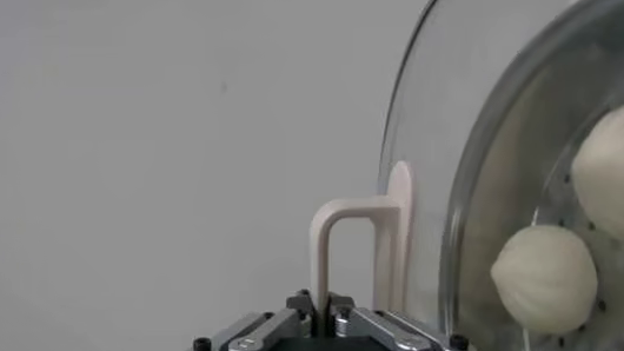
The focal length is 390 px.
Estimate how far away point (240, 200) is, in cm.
52.9
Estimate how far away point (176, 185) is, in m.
0.53
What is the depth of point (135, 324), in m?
0.56
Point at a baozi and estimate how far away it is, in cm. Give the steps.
Location: (544, 278)
Endpoints: (525, 227), (567, 331)
Span in the image = sqrt((567 - 525)**2 + (331 - 227)**2) = 112 px
Actual span ~ 7.7 cm
Depth = focal length * actual span / span in the image = 390 * 7.7 / 112 = 26.8 cm
